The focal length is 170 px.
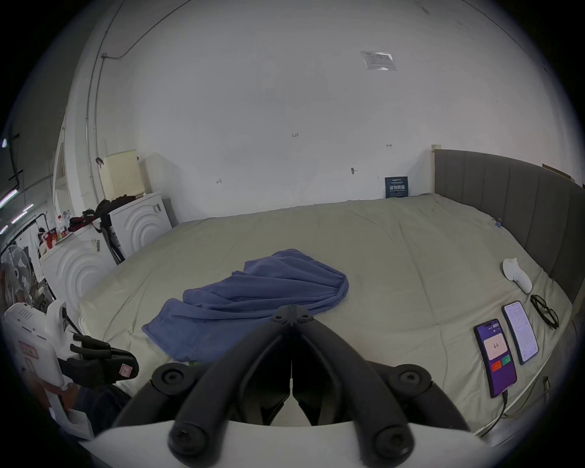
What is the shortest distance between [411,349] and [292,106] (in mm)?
1271

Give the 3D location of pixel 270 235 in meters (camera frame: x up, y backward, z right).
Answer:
(-0.004, -0.739, -0.097)

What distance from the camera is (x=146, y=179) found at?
4.402 ft

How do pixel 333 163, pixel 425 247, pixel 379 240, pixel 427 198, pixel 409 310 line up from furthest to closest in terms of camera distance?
pixel 333 163 > pixel 427 198 > pixel 379 240 > pixel 425 247 > pixel 409 310

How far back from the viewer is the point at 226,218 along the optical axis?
3.802 ft

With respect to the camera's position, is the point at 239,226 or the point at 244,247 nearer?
the point at 244,247

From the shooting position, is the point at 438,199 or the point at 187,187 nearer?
the point at 438,199

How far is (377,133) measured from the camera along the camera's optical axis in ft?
2.987

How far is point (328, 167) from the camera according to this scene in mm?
1065

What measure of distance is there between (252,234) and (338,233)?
38.6cm

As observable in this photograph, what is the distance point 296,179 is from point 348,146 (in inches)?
16.19

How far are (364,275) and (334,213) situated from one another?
0.507 meters

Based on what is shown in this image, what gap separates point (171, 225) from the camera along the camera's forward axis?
1.473 m

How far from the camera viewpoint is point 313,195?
115.7cm

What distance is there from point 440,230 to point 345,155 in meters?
0.750

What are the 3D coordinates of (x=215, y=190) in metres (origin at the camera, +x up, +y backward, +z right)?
(0.350, -1.269, -0.613)

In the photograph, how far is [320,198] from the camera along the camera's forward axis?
115.8 cm

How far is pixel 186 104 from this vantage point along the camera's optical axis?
982mm

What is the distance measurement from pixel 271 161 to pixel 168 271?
90.7 centimetres

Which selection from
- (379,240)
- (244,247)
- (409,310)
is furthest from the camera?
(244,247)

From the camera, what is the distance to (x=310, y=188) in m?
1.141

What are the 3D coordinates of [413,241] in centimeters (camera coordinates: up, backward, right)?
(-2.3, -48.1, 39.6)
